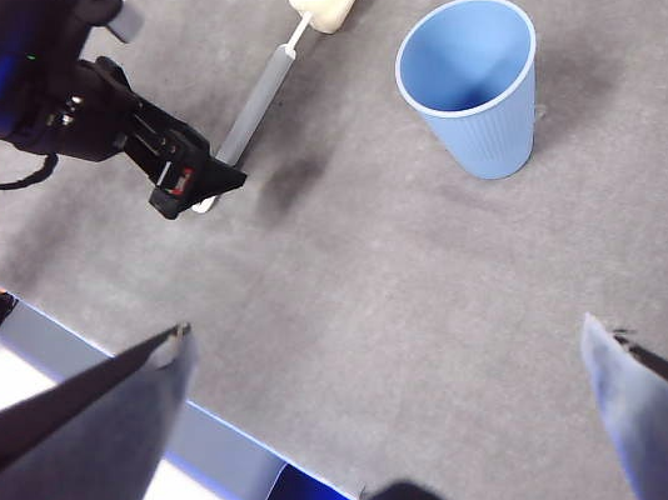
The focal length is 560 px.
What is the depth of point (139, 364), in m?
0.10
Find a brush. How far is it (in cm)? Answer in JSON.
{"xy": [270, 88], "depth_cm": 50.6}
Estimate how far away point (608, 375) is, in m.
0.12
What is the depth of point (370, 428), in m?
0.37
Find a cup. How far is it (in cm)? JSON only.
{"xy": [473, 88], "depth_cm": 40.1}
